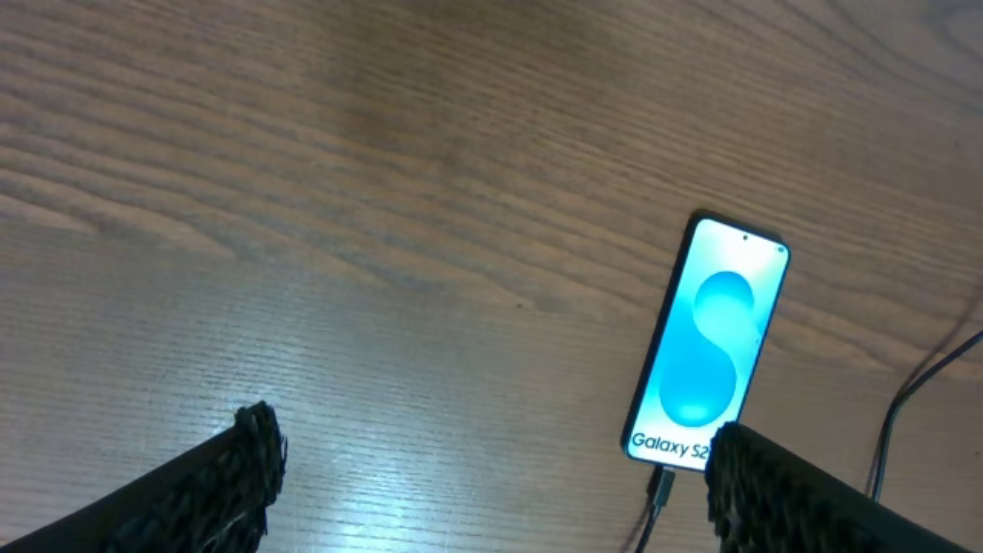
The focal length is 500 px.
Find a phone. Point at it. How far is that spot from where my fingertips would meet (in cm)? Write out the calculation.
Where the fingertips would meet: at (489, 454), depth ≈ 9.5 cm
Phone: at (734, 255), depth ≈ 31.0 cm
Forward = object depth - fingertip depth = 31.0 - 9.5 = 21.5 cm
Right of the fingertips ≈ 15.1 cm
Down from the fingertips ≈ -4.7 cm
Total distance = √(forward² + right² + down²) = √(21.5² + 15.1² + (-4.7)²) = 26.7 cm
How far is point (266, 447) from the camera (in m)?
0.096
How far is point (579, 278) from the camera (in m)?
0.295
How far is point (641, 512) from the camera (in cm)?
32.6
